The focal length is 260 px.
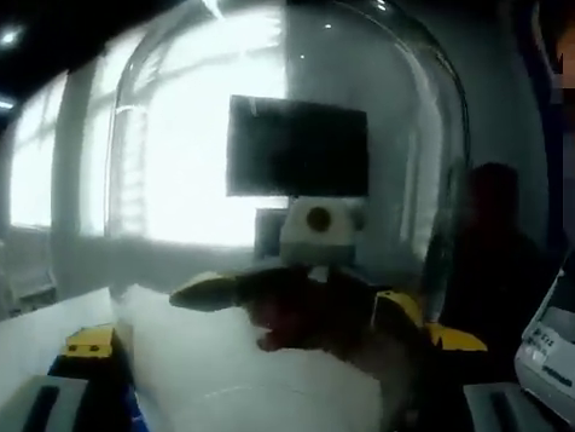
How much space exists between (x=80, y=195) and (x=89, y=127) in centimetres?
60.5

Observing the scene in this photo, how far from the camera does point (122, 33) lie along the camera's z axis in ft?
5.323

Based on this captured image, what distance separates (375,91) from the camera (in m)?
1.182

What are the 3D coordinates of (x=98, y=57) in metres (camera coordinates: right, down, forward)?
(-1.891, -1.631, 1.677)

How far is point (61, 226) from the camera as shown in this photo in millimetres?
1717

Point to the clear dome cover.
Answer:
(282, 182)

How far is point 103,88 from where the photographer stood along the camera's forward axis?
64.30 inches

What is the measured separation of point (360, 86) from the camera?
1199 mm

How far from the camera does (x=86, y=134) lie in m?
1.658

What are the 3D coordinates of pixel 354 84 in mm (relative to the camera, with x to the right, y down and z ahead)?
(363, -702, 1206)

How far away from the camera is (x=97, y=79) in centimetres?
166.0

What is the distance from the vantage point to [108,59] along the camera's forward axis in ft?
5.388

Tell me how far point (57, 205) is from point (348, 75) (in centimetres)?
270.2
